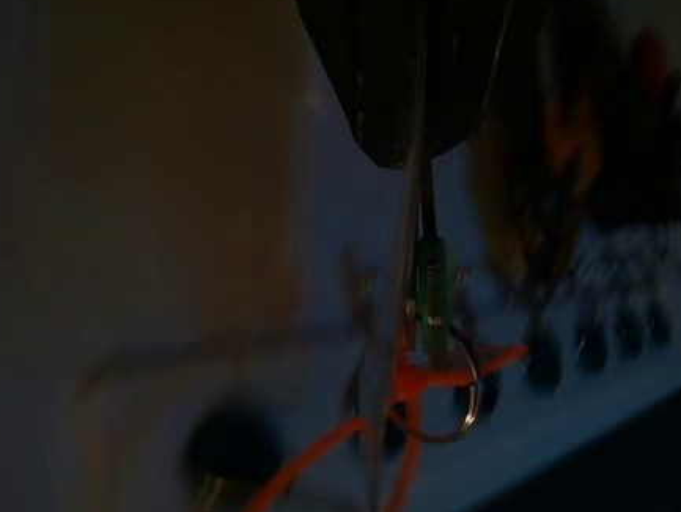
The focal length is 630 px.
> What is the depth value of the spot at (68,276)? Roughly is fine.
11 cm
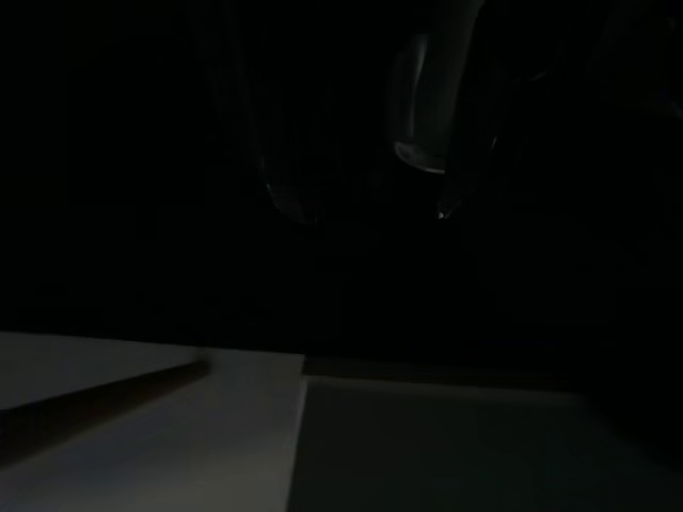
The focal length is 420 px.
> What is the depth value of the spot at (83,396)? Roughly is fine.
43 cm
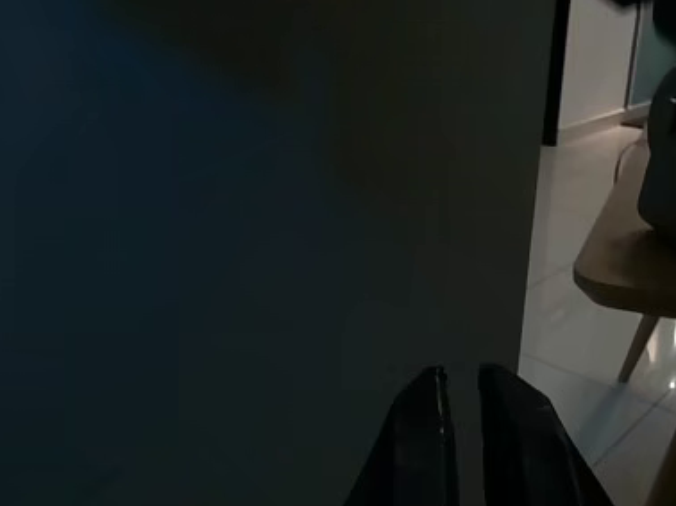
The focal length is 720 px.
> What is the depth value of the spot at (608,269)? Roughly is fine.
53 cm
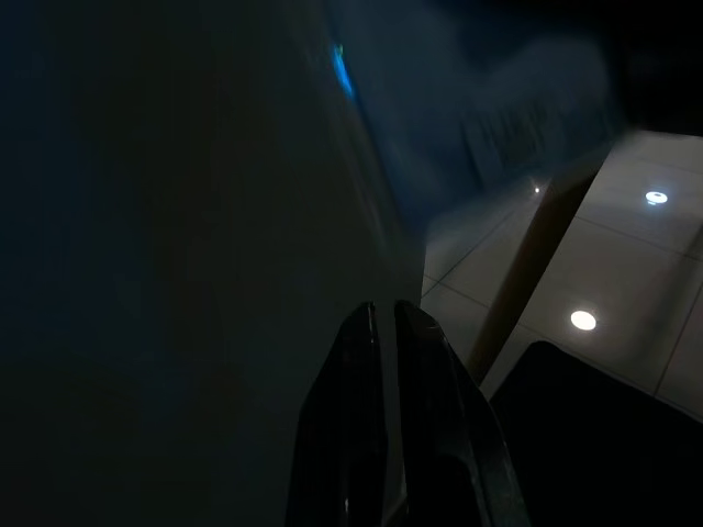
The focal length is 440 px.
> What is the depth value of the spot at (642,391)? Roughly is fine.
91 cm
